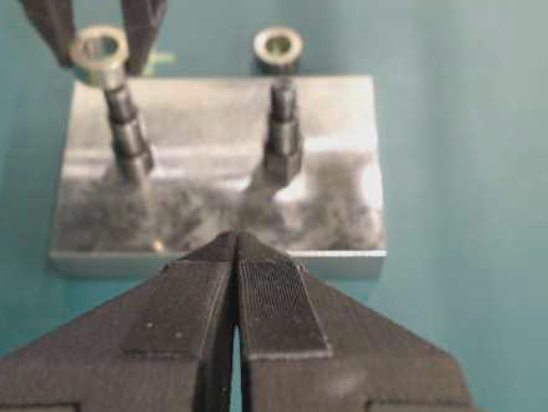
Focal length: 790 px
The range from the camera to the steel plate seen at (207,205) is 37.0 cm.
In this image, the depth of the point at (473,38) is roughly 45.0 cm.
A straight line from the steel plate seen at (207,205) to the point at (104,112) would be 7.6 cm long.
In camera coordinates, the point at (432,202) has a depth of 39.5 cm.
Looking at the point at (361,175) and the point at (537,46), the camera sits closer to the point at (361,175).
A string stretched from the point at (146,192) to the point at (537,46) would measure 23.3 cm.
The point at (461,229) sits 38.8 cm from the camera.
